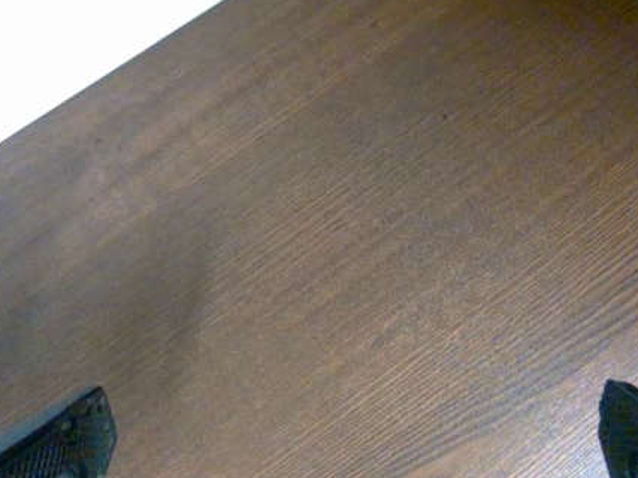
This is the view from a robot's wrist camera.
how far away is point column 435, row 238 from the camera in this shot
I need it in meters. It's about 0.335 m away.
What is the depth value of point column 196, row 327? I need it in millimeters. Close to 342 mm.
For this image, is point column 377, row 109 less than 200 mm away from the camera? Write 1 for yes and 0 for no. 0
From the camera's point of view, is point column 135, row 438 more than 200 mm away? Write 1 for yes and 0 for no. 1
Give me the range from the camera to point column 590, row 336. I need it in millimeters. Close to 295 mm.
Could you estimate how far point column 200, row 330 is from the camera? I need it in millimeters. I'd estimate 341 mm.
